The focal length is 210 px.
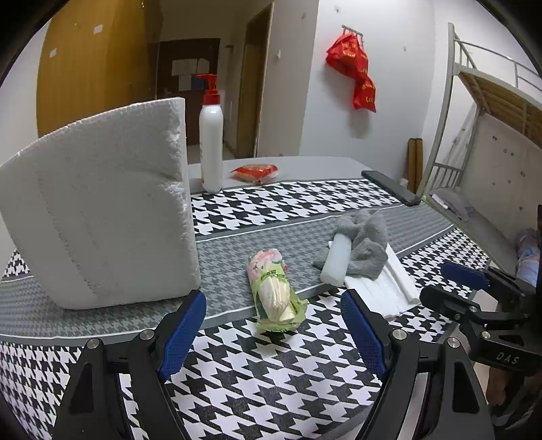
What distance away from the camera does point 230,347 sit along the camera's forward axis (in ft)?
0.48

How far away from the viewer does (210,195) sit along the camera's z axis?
13.19 inches

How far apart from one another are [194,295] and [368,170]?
59.3 cm

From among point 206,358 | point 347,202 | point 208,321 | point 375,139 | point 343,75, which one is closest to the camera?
point 206,358

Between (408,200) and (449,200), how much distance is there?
125.5cm

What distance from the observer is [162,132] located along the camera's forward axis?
0.09m

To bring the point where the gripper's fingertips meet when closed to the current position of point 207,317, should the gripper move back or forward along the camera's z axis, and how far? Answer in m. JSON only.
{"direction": "forward", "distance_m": 0.035}

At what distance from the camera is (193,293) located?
106 mm

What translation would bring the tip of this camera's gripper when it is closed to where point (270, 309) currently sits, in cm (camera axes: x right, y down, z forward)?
(-0.2, 1.7, 0.9)

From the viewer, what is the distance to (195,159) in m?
2.72

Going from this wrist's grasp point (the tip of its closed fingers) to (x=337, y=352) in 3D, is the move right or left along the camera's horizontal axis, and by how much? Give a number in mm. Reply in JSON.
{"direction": "right", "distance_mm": 54}

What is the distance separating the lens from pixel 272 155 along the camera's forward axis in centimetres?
178.7

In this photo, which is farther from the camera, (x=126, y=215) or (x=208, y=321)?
(x=208, y=321)

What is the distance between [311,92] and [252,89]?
59.75 inches

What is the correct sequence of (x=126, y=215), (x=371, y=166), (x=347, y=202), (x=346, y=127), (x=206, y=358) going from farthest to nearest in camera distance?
(x=371, y=166) → (x=346, y=127) → (x=347, y=202) → (x=206, y=358) → (x=126, y=215)

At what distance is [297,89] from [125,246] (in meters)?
1.53

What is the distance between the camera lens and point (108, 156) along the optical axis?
0.277ft

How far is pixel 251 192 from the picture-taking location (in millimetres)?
352

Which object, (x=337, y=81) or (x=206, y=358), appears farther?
(x=337, y=81)

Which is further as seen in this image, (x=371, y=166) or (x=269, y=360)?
(x=371, y=166)

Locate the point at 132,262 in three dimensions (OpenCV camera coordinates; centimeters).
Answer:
(-10.6, 2.0, 13.1)

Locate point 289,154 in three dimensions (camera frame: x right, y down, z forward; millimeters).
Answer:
(130, -615, 1503)

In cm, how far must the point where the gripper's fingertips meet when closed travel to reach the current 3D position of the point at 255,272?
4.9

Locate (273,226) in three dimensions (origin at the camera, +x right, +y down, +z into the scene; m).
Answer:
(0.002, -0.012, 0.280)

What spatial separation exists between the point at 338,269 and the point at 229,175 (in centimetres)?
31.1

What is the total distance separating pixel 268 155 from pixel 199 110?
7.266ft

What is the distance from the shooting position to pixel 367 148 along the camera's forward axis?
5.124ft
